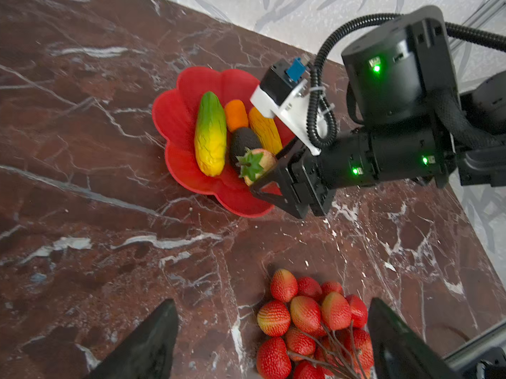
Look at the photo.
nearest fingertip candidate the blurred red-yellow apple at <256, 165> vs the red scalloped fruit bowl at <176, 119>:
blurred red-yellow apple
the dark avocado at <242, 143> lateral displacement (centimetres):
4.0 to the left
